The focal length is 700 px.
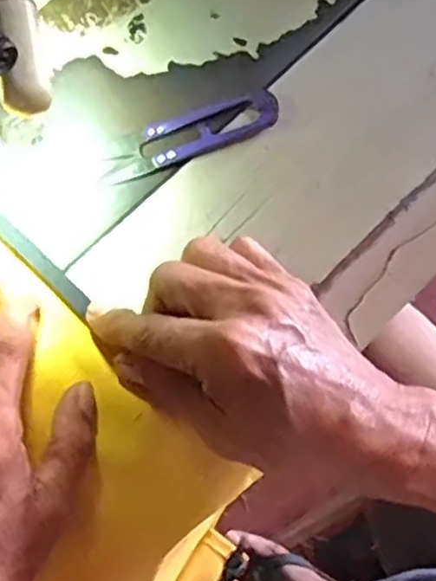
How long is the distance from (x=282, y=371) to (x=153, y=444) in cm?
9.2

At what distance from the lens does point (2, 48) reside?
0.232 metres

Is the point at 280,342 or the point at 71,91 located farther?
the point at 71,91

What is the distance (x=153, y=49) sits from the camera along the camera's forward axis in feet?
1.237

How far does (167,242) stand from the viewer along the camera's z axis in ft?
1.131

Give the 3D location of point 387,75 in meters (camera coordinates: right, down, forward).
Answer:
(0.089, -0.113, 0.376)

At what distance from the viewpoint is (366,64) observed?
1.230ft

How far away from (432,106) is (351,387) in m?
0.177

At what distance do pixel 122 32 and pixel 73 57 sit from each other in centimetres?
3.0

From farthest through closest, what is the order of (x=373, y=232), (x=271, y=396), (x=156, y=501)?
(x=373, y=232), (x=156, y=501), (x=271, y=396)

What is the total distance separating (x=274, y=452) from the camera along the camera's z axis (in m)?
0.271

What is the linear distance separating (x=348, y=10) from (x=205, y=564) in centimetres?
31.3

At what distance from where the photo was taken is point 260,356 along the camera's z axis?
261 mm

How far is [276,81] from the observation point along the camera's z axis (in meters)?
0.371

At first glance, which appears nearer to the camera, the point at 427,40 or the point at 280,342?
the point at 280,342

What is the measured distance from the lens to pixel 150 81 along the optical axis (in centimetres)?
37.1

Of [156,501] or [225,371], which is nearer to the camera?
[225,371]

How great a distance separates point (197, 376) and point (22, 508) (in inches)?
3.40

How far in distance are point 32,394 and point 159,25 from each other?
0.209 m

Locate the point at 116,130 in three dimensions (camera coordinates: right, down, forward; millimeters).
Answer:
(-53, -83, 361)

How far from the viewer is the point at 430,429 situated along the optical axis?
27.6cm

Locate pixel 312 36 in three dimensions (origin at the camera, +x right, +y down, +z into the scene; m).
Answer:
(0.050, -0.136, 0.381)

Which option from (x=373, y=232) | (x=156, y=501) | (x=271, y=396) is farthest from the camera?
(x=373, y=232)
